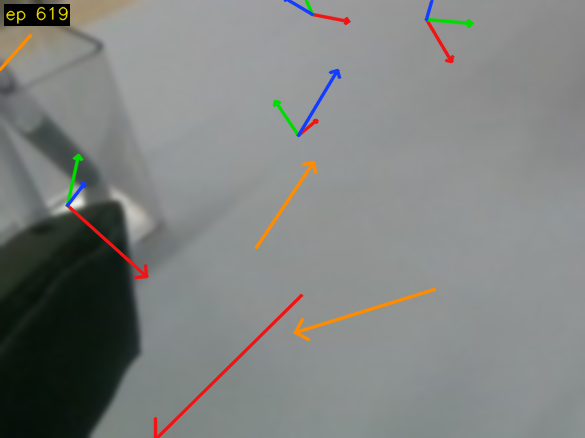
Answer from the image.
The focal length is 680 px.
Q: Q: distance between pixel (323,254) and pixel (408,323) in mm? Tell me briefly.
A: I get 48 mm.
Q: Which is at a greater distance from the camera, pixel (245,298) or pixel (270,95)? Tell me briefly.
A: My answer is pixel (270,95).
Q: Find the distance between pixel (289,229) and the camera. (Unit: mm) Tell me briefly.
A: 286 mm or so.
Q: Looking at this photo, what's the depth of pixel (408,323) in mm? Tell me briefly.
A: Depth: 241 mm.
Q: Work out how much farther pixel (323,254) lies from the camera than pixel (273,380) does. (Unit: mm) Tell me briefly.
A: Pixel (323,254) is farther by 39 mm.
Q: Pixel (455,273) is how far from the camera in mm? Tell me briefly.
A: Around 254 mm.
